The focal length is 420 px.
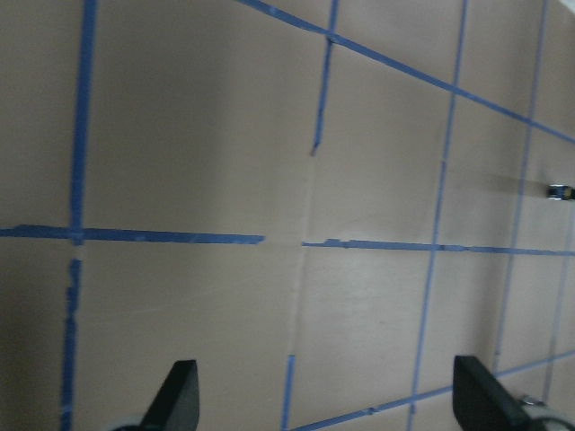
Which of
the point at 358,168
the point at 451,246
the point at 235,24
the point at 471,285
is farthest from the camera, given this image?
the point at 471,285

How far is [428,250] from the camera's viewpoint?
1.942ft

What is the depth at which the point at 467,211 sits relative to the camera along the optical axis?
0.63 meters

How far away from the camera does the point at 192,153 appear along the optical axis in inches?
15.42

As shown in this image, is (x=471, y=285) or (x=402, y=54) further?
(x=471, y=285)

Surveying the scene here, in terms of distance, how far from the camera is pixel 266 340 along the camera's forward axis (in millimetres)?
468

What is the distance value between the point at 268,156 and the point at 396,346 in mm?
337

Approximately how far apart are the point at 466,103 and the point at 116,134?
18.59 inches

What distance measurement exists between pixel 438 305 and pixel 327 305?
0.21m

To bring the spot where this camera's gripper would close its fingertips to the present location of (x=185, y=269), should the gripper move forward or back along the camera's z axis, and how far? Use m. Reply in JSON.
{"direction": "forward", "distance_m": 0.244}

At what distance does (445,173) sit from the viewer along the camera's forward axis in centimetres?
58.8

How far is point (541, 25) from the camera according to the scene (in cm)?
65.9

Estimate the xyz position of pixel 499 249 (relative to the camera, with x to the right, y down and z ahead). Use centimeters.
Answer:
(34.6, 5.7, 68.8)

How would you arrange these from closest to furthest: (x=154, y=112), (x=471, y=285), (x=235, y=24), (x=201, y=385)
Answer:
(x=154, y=112) → (x=235, y=24) → (x=201, y=385) → (x=471, y=285)

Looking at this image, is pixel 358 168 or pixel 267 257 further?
pixel 358 168

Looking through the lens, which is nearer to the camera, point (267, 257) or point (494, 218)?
point (267, 257)

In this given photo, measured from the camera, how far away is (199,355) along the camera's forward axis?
0.43m

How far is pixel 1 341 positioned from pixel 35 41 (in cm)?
23.7

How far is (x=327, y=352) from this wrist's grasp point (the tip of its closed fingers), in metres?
0.38

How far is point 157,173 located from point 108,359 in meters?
0.18

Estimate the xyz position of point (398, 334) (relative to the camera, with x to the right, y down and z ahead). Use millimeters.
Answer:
(151, 169, 585)

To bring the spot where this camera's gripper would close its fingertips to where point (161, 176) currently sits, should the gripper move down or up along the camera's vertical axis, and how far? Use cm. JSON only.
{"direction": "up", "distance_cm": 9.3}

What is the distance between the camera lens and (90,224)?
1.162 feet

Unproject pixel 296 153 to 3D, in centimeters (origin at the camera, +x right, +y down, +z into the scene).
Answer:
(0.5, -6.7, 45.2)

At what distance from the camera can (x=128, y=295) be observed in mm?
379

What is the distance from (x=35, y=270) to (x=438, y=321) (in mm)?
534

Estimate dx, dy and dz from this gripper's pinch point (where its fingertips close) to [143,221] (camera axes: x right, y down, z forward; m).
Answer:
(-0.146, -0.052, 0.217)
